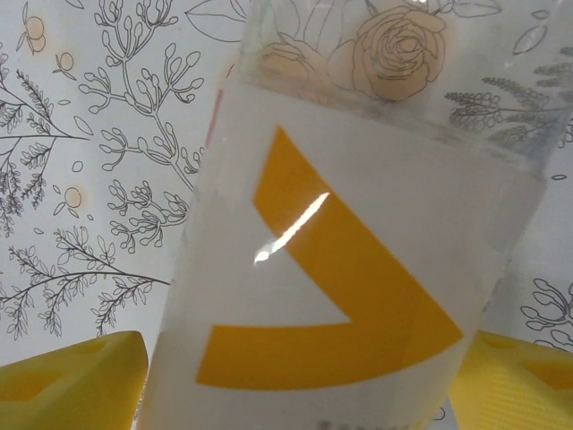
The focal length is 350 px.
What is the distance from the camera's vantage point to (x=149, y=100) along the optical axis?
0.129 meters

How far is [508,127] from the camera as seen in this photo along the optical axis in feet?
0.317

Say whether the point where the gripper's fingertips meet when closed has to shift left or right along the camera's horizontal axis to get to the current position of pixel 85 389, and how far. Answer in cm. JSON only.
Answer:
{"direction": "left", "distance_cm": 4.0}

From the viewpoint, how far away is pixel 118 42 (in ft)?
0.425

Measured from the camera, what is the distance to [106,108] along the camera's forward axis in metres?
0.136

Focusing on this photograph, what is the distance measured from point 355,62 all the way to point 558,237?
0.253ft

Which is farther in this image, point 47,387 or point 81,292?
point 81,292

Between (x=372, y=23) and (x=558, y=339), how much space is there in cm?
10.8

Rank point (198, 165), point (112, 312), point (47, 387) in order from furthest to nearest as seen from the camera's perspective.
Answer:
point (112, 312), point (198, 165), point (47, 387)

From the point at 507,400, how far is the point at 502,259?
0.043 m

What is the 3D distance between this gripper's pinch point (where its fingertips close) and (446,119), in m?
0.078

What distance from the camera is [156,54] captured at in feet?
0.412

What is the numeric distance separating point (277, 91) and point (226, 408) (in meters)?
0.091

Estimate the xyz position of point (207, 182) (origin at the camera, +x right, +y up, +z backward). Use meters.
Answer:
(-0.029, 0.011, -0.122)

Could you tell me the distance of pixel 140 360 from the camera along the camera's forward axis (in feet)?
0.296

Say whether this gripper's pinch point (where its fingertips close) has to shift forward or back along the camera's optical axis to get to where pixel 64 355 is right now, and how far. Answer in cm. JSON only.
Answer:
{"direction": "back", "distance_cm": 1.8}

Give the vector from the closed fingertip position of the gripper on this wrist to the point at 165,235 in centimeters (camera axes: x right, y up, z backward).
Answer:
(-5.0, 2.8, -4.3)

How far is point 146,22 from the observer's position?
12.5 cm

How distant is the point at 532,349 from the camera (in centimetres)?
7.6

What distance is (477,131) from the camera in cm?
9.9

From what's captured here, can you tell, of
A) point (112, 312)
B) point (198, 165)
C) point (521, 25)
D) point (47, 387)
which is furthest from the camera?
point (112, 312)

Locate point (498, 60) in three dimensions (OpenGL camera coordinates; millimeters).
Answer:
(57, 42, -95)

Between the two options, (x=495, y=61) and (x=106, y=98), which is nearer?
(x=495, y=61)

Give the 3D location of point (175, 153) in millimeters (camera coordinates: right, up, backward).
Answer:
(-42, 23, -130)

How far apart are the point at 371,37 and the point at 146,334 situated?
0.141 m
